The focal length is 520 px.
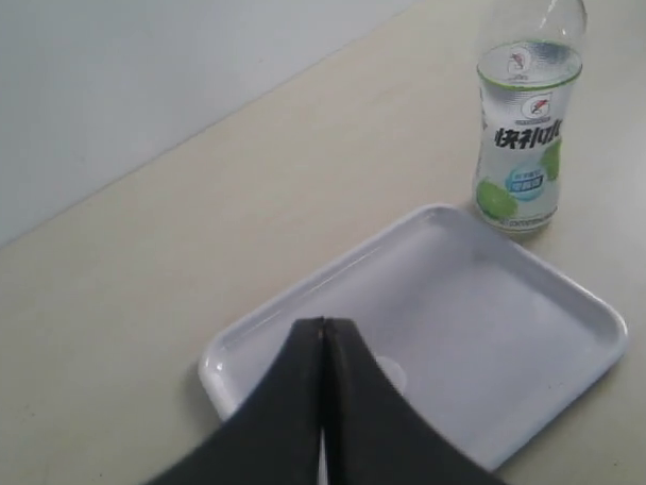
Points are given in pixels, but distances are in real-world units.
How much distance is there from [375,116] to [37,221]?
40.3cm

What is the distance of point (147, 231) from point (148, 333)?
5.44 inches

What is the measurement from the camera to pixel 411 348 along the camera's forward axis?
392 mm

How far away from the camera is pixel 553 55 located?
0.334 metres

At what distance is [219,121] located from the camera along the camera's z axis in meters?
0.683

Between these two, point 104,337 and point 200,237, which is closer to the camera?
point 104,337

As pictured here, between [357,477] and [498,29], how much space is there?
34.7cm

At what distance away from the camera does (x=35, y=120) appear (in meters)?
0.534

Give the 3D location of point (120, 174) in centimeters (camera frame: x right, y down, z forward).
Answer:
(-24.2, -8.1, 62.4)

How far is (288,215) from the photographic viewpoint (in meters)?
0.527

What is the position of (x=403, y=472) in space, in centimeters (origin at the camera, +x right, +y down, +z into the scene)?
(1.0, 2.8, 6.5)

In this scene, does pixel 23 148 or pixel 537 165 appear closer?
pixel 537 165

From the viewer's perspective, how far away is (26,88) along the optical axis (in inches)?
20.24

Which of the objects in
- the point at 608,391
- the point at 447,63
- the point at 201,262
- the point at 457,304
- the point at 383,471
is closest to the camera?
the point at 383,471

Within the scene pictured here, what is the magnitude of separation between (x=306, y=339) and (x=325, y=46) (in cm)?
70.7

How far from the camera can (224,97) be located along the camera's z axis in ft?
2.200

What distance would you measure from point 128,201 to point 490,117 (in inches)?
16.19

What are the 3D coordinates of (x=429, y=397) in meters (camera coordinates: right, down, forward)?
(0.073, 0.105, 0.363)

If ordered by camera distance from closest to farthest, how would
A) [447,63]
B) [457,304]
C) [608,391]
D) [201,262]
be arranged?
[608,391] → [457,304] → [201,262] → [447,63]

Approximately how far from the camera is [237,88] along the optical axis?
678 millimetres

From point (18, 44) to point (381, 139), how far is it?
374 millimetres

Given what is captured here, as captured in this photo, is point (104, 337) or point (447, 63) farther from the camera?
point (447, 63)

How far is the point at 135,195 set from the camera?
1.981 feet
